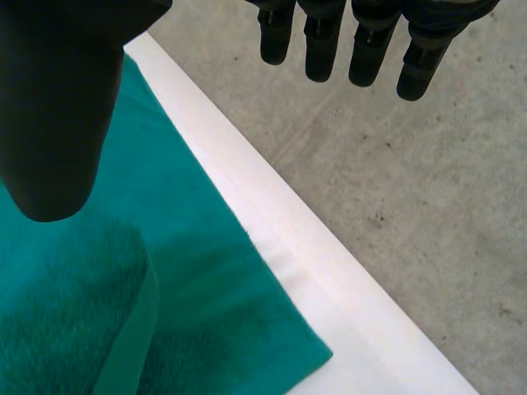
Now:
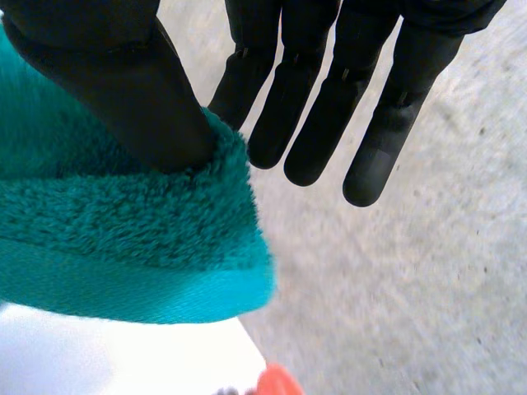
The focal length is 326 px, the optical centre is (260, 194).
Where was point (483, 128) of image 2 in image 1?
out of view
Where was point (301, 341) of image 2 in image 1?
out of view
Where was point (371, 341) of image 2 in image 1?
out of view
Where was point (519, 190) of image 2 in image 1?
out of view
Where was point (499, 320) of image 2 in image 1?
out of view
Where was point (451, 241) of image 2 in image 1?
out of view
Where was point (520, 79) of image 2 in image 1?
out of view
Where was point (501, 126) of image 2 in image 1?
out of view
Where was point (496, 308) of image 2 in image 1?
out of view
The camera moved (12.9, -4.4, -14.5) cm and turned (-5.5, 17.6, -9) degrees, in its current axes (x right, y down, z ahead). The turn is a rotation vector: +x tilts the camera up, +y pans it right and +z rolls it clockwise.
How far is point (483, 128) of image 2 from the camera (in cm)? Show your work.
In image 1: out of view, so can't triangulate
Depth ≈ 55.9 cm
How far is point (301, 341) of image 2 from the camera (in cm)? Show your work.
In image 1: out of view, so can't triangulate
Depth ≈ 66.7 cm
